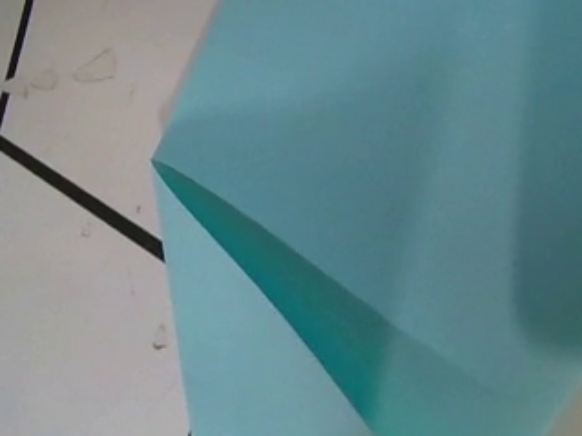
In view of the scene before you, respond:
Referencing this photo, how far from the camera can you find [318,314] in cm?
12.9

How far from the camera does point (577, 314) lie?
10.1cm

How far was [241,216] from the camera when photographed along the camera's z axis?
144mm

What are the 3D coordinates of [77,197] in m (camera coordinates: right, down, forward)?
(-0.051, -0.005, 0.178)

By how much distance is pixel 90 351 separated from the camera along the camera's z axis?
0.171 m

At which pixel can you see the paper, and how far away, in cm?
(500, 93), 11.1 cm

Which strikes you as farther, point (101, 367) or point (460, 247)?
point (101, 367)

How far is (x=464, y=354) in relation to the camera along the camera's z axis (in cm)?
11.2

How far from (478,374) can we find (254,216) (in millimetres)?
54

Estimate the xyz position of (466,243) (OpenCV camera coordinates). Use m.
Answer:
(0.028, 0.004, 0.113)

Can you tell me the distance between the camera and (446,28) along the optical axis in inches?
4.66

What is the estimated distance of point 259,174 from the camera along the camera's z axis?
14.2cm

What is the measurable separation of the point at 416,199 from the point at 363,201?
0.034ft

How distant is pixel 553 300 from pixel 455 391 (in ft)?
0.071

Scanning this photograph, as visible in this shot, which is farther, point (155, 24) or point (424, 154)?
point (155, 24)

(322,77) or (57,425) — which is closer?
(322,77)

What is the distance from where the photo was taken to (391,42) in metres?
0.125

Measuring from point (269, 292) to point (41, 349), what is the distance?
0.077 meters
